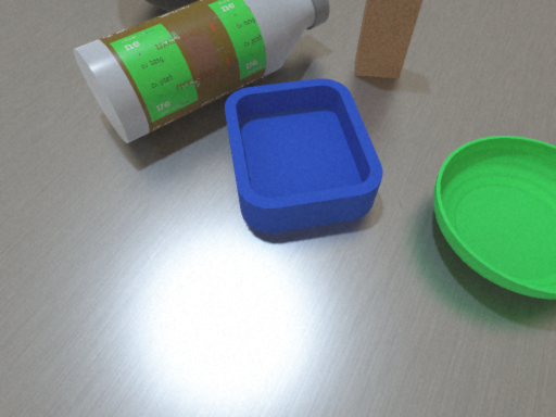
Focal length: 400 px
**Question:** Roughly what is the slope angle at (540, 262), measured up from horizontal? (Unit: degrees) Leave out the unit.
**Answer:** 0

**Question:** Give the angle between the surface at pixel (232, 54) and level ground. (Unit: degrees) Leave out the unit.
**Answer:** 67

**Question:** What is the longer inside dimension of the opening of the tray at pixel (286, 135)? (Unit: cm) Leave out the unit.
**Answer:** 8.5

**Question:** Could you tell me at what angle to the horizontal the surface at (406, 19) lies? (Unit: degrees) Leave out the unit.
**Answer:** 90

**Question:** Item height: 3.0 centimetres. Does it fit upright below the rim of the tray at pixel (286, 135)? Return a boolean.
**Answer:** False

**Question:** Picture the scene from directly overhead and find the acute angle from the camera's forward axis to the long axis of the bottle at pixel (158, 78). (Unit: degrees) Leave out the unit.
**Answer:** 53

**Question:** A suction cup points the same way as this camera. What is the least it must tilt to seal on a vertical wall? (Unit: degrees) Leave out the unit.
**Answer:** 56

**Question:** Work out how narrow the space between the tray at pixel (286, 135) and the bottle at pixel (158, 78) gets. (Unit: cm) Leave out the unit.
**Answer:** 1.0

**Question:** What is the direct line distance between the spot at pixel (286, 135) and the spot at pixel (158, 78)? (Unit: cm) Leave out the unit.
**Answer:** 8.8

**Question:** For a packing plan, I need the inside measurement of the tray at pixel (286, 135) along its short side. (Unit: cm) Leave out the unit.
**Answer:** 7.0

